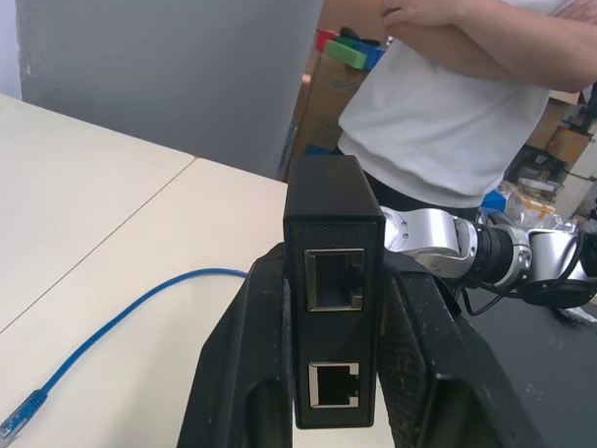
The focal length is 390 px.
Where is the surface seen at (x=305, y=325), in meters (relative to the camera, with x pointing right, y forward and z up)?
(0.002, 0.081, -0.021)

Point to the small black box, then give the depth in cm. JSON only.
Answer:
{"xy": [334, 292], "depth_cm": 7.8}

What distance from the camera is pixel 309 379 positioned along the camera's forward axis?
84 mm

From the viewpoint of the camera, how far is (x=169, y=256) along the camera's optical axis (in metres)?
0.419

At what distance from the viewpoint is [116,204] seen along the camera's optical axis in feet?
1.555

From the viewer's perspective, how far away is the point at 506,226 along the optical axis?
0.374m

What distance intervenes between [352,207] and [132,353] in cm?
28.8

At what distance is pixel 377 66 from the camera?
75.7 centimetres

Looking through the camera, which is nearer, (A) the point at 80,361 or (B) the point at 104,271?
(A) the point at 80,361

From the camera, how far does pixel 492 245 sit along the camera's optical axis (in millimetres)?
346

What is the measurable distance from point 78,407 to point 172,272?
0.162 metres

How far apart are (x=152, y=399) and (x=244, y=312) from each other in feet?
0.840

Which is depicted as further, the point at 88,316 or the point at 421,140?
the point at 421,140

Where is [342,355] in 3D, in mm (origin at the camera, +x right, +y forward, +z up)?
(9, 82, -28)

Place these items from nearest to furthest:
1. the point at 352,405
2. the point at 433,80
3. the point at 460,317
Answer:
the point at 460,317 < the point at 352,405 < the point at 433,80

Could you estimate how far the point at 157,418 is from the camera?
26.7cm

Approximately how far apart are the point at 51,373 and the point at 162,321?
91 mm

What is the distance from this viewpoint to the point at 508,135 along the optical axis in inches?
27.51
